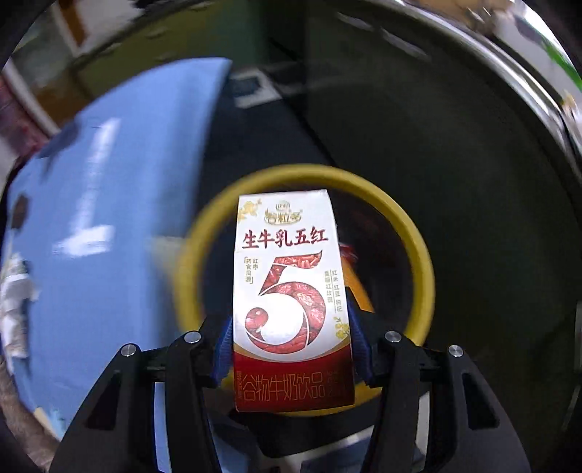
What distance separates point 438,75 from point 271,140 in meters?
0.953

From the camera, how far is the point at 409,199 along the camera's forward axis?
0.551 metres

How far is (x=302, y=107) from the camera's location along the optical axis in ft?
3.346

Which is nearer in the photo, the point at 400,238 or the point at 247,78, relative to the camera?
the point at 400,238

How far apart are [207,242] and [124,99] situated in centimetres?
29.2

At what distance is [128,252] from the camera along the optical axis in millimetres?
152

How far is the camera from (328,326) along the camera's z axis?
0.304 feet

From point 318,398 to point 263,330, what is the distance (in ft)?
0.130

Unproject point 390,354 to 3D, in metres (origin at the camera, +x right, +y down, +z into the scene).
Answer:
(0.037, 0.042, 0.068)

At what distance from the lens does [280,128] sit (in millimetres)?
1128

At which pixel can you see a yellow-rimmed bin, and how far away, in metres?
(411,225), 0.203 metres

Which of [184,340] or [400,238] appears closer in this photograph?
[184,340]

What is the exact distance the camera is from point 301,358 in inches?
3.42

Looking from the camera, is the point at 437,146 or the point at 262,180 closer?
the point at 262,180

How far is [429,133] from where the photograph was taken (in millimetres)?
364

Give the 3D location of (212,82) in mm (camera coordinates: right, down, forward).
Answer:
(-113, -234, 257)

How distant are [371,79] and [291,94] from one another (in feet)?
2.546

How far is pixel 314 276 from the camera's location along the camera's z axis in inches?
4.01
